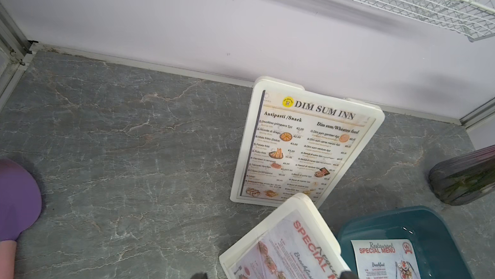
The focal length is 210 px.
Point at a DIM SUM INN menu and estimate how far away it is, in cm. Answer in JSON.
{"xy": [305, 144], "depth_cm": 29.8}
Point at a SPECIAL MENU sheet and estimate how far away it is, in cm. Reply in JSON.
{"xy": [278, 273], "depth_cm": 24.2}
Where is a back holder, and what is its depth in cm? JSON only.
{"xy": [278, 83], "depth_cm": 23.3}
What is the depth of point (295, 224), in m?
0.197
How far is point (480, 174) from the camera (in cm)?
45.3
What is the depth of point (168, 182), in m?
0.371
